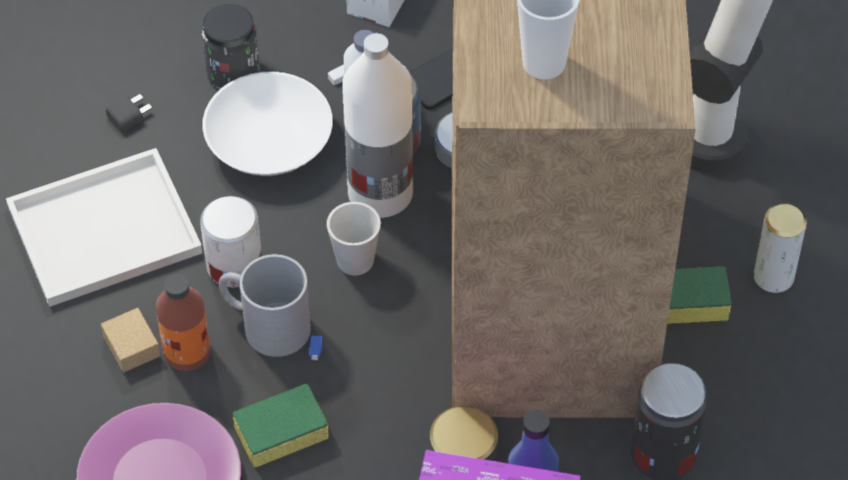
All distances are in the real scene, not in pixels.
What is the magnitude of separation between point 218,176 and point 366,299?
288 mm

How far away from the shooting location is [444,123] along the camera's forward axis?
10.523ft

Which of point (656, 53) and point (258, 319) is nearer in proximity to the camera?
point (656, 53)

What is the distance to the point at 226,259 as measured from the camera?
3036 millimetres

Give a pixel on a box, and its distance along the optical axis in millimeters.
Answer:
(130, 340), 3008 millimeters

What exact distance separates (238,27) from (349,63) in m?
0.162

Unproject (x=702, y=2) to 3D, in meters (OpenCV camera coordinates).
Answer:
(0.401, -0.342, 3.379)

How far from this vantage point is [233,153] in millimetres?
3211

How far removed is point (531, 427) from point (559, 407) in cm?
26.2

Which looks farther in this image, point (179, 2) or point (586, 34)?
point (179, 2)

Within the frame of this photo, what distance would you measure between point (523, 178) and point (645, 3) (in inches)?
9.43

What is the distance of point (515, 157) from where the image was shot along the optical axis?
99.81 inches

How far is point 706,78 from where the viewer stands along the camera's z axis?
3058 mm

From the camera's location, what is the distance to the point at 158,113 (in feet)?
10.708

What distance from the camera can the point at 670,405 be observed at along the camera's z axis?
2806mm

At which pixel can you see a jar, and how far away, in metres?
(668, 421), 2.810 metres

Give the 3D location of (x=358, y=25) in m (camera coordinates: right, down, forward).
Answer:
(-0.094, -0.307, 3.356)

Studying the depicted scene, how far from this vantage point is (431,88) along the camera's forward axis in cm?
327.8

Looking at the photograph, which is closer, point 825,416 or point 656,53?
point 656,53
